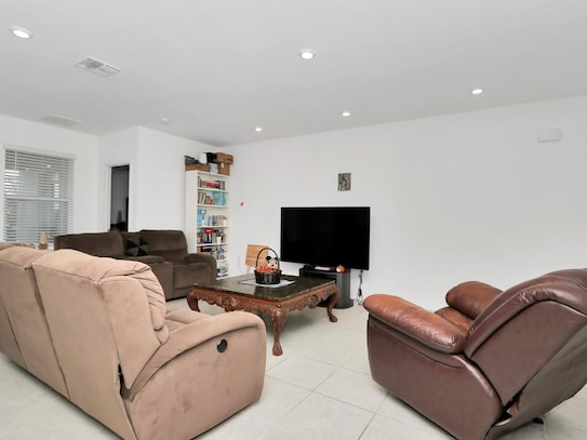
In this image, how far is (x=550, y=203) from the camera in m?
3.30

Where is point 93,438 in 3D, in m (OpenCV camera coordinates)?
(-0.99, 1.08, 1.68)

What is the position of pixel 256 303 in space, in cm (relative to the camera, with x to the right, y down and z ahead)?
(-30, 70, 276)

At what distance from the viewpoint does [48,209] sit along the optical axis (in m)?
4.97

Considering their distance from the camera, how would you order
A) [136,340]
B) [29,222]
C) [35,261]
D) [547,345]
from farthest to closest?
[29,222]
[35,261]
[136,340]
[547,345]

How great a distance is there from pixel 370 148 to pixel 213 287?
273cm

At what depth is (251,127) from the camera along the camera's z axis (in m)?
4.65

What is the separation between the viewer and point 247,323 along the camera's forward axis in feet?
5.82

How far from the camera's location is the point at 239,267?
575cm

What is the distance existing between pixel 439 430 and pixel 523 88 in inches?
123

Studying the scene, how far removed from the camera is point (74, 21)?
2.27m

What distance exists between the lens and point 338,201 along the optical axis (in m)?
4.63

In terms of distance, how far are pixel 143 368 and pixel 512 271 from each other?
3696 millimetres

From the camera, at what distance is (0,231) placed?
445 cm

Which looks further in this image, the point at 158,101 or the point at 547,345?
the point at 158,101

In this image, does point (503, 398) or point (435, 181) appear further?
point (435, 181)

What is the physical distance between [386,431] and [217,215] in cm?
464

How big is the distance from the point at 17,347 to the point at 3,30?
87.2 inches

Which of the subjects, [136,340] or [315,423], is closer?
[136,340]

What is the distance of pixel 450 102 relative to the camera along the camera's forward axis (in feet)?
11.3

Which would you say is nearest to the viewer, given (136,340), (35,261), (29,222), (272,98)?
(136,340)

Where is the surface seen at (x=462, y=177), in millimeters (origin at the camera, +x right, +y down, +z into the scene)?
(2010, -503, 3762)

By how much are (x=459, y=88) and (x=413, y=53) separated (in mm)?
900
